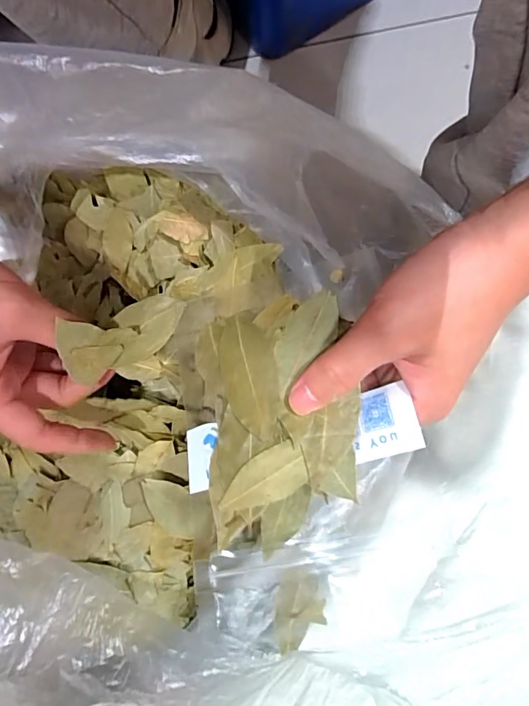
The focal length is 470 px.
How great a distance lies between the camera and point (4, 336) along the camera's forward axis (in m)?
0.24

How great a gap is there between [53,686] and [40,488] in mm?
154

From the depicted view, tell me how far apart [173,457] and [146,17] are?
13.23 inches

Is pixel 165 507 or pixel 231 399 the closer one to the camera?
pixel 231 399

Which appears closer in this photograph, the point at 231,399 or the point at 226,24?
the point at 231,399

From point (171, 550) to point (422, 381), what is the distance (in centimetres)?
21.9

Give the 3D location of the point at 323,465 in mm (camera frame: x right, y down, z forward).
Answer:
(28, 52, 218)

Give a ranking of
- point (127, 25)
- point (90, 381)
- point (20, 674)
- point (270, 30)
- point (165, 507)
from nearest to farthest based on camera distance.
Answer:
point (20, 674) → point (90, 381) → point (165, 507) → point (127, 25) → point (270, 30)

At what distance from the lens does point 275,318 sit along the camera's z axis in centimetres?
25.0

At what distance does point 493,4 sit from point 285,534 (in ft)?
0.83

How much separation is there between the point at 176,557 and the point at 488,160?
0.31m

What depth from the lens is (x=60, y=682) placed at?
0.20m

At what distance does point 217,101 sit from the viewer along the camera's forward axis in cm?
26.3

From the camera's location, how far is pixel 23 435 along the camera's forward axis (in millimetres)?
251

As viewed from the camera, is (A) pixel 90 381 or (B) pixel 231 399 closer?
(B) pixel 231 399

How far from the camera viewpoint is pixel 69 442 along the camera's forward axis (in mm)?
265

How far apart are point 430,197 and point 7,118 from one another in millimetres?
267

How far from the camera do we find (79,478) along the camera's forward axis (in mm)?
327

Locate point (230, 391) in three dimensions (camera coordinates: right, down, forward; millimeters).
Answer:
(-17, 19, 239)

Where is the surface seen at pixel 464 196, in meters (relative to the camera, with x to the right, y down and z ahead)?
(0.131, -0.102, 0.307)

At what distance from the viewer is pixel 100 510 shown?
12.57 inches

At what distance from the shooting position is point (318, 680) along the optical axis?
204 millimetres

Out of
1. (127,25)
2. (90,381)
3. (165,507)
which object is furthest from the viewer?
(127,25)
